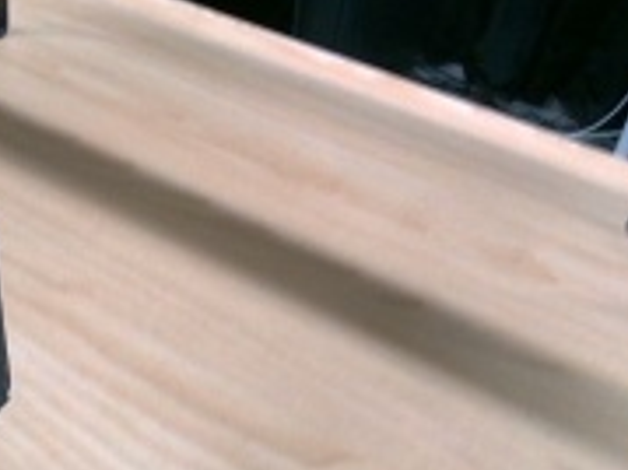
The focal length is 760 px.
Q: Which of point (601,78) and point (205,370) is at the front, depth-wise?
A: point (205,370)
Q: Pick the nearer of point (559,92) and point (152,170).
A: point (152,170)
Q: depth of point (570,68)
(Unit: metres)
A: roughly 2.02 metres
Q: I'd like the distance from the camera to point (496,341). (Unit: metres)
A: roughly 0.33 metres
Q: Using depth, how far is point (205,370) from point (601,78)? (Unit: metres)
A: roughly 1.94 metres
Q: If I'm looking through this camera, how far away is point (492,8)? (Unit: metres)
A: roughly 2.08 metres
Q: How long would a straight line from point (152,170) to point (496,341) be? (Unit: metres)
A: roughly 0.19 metres
